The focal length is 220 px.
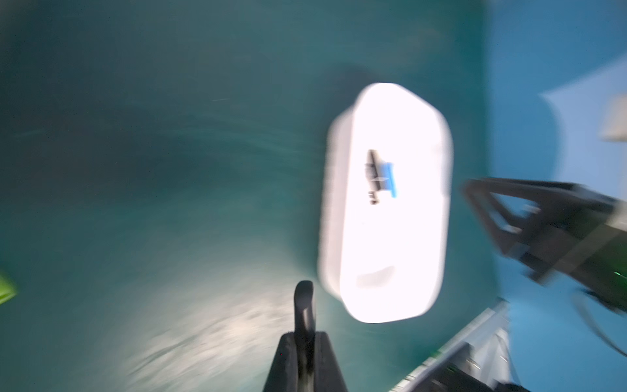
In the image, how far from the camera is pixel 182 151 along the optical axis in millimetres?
193

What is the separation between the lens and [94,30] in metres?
0.163

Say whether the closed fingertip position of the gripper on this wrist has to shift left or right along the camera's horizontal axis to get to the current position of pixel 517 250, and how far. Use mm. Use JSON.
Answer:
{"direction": "right", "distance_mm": 191}

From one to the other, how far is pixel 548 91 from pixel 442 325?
0.479m

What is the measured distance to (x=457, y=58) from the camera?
411 mm

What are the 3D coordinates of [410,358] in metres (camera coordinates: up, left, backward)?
(-0.242, -0.169, -0.368)

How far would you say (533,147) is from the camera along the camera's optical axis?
1.510 ft

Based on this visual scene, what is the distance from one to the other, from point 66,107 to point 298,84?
0.639ft

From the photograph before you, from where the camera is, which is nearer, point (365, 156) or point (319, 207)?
point (319, 207)

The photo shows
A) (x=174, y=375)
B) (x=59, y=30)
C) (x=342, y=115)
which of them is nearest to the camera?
(x=59, y=30)

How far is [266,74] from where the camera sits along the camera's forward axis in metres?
0.229

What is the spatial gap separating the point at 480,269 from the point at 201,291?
55.9 centimetres

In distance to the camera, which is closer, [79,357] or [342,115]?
[79,357]

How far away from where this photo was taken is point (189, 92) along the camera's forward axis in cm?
19.5

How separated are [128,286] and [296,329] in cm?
17.2

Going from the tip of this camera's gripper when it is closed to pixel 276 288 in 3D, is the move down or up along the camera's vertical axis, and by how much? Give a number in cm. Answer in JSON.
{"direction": "down", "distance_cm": 3.6}

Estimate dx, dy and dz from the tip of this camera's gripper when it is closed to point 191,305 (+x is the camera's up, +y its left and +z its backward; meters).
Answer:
(-0.036, 0.109, -0.106)

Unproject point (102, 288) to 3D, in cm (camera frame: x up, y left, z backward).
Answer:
(-6.0, 16.1, -17.0)

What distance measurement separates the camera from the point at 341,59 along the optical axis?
0.910ft

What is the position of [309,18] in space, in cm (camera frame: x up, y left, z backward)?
(20.1, 0.1, -25.3)

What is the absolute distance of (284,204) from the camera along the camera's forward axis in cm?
24.4

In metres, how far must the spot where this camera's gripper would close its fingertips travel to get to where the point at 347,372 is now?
0.264

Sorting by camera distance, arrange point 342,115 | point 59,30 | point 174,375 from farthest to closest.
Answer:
point 342,115
point 174,375
point 59,30

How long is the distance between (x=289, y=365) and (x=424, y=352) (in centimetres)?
42.7

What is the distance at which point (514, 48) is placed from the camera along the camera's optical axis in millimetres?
463

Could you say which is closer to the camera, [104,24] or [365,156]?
[104,24]

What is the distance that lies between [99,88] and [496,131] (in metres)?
0.677
